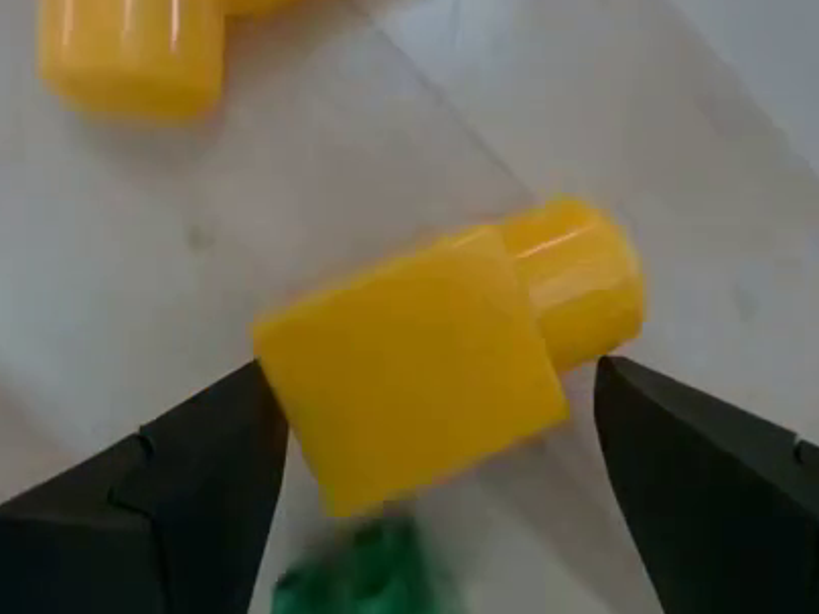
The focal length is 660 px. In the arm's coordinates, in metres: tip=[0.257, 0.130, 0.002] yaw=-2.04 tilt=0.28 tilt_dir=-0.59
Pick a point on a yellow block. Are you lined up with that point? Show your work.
Yellow block: at (424, 365)
Where the gripper would land: (446, 380)
Error right in the picture ≈ -0.005 m
Error up in the picture ≈ 0.005 m
Picture right, in the arm's axes = (cos(yaw), sin(yaw)) = (cos(-2.04), sin(-2.04)) = (-0.452, -0.892)
Picture up, in the arm's axes = (-sin(yaw), cos(yaw)) = (0.892, -0.452)
Move = error right · picture right + error up · picture up = -0.005 · (-0.452, -0.892) + 0.005 · (0.892, -0.452) = (0.007, 0.002) m
New position = tip + move = (0.257, 0.130) + (0.007, 0.002) = (0.264, 0.132) m
Distance to move = √(0.007² + 0.002²) = 0.007 m
Lined up (within 0.02 m)? 0.007 < 0.02, so yes
